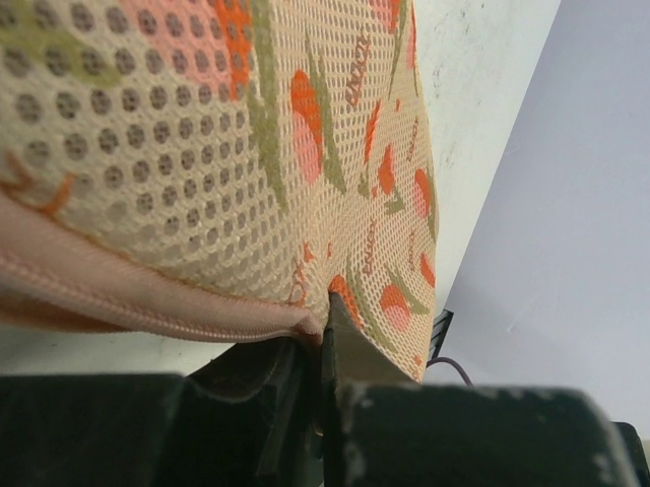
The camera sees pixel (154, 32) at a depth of 80 mm.
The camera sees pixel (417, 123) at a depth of 235 mm.
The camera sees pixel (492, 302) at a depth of 695 mm.
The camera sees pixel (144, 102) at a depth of 80 mm.
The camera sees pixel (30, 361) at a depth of 136 mm.
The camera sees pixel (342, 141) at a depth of 164 mm.
